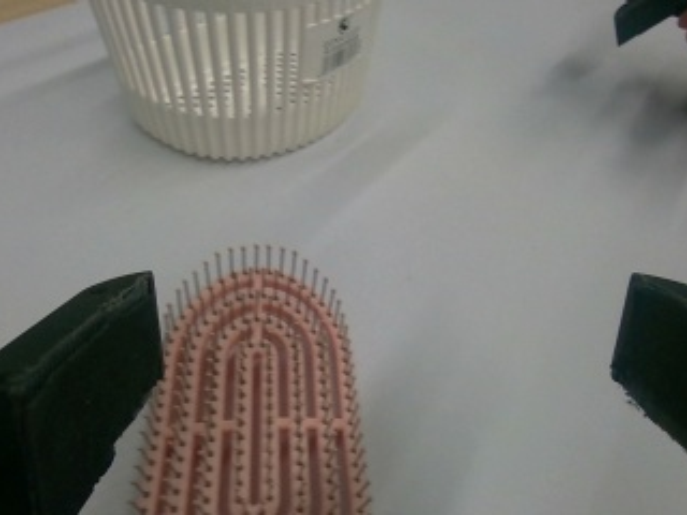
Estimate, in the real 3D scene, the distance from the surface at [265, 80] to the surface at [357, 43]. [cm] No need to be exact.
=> 6 centimetres
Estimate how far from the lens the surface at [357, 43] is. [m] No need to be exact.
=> 0.24 metres
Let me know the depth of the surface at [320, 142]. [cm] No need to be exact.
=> 28 centimetres
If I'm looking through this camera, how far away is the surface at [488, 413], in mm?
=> 185 millimetres
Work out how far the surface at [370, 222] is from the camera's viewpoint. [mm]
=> 240 millimetres
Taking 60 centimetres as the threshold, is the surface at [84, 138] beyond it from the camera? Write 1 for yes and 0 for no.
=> 0
